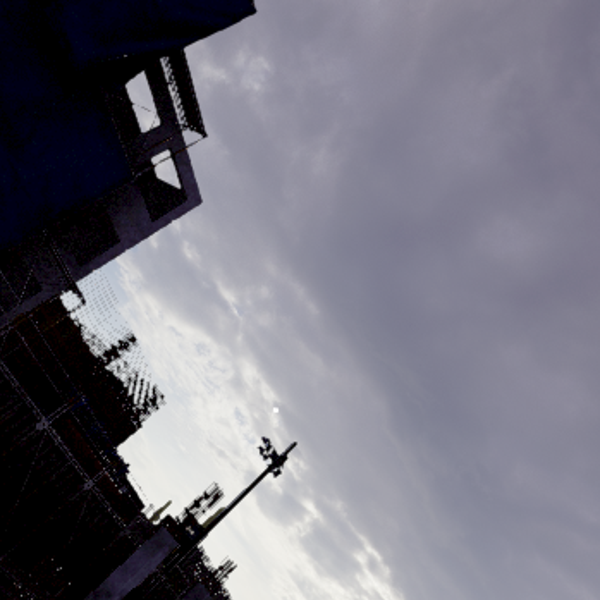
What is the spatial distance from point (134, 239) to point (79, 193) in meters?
5.06

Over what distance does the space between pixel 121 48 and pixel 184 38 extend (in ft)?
9.13

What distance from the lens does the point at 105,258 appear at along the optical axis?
81.4ft

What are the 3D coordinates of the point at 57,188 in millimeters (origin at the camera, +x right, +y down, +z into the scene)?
(-9062, -4238, 19965)

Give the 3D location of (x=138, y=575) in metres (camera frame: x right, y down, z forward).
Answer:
(-5.31, 8.88, 18.06)

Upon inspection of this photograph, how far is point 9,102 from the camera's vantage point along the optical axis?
17493 millimetres

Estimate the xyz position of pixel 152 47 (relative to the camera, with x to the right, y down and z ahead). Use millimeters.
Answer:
(-5517, -9439, 19825)

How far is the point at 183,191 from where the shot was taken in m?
26.7

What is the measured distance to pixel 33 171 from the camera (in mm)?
19038

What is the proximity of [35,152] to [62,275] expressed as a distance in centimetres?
626

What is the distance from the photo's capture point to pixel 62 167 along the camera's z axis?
19.8 m

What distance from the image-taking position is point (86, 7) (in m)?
17.6

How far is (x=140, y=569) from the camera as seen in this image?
1801 cm

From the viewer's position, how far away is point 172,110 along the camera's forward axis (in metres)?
24.1

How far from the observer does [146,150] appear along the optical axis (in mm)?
23801
